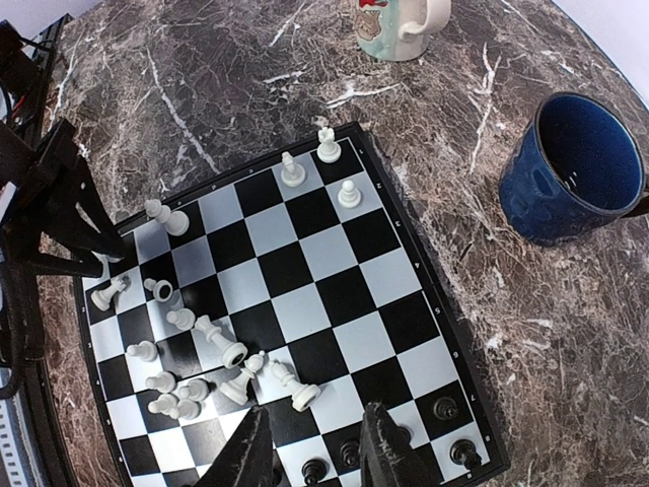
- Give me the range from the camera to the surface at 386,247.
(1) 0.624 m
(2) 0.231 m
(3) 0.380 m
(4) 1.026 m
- (2) 0.231 m
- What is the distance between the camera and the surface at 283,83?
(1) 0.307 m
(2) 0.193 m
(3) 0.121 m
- (1) 0.307 m
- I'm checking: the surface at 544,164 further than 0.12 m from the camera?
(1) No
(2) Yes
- (2) Yes
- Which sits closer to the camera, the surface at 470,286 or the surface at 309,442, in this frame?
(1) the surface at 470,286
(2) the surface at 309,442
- (2) the surface at 309,442
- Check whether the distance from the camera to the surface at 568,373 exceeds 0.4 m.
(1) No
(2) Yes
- (1) No
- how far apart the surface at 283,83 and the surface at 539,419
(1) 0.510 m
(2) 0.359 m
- (2) 0.359 m
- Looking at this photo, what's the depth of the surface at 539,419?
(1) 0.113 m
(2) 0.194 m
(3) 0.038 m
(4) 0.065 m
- (2) 0.194 m
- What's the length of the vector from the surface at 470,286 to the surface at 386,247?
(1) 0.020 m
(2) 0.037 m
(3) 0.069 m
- (3) 0.069 m
